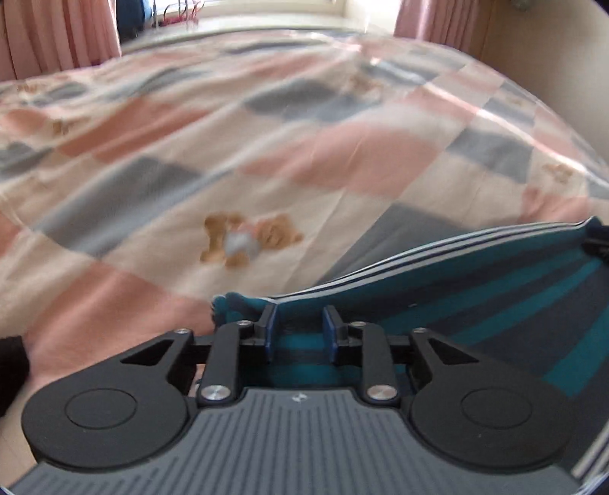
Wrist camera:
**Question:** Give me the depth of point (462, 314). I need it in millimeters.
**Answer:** Point (462, 314) sits about 154 millimeters away.

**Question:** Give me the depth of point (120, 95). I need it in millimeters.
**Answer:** Point (120, 95) sits about 330 millimeters away.

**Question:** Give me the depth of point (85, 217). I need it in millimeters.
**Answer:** Point (85, 217) sits about 201 millimeters away.

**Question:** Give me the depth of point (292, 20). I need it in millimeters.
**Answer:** Point (292, 20) sits about 1311 millimeters away.

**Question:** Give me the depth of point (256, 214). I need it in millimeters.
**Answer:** Point (256, 214) sits about 220 millimeters away.

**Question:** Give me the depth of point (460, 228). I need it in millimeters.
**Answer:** Point (460, 228) sits about 225 millimeters away.

